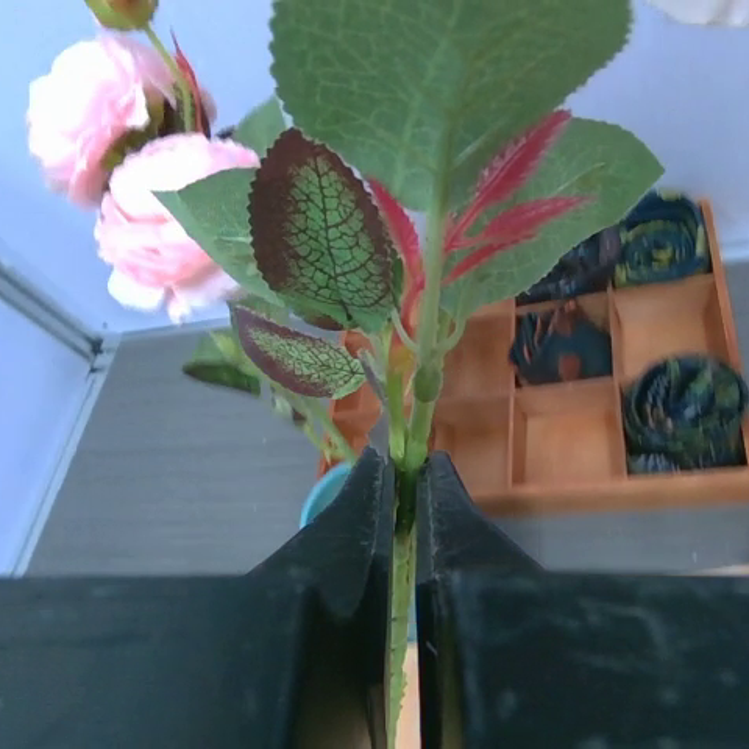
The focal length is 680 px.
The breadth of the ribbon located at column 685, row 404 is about 3 inches.
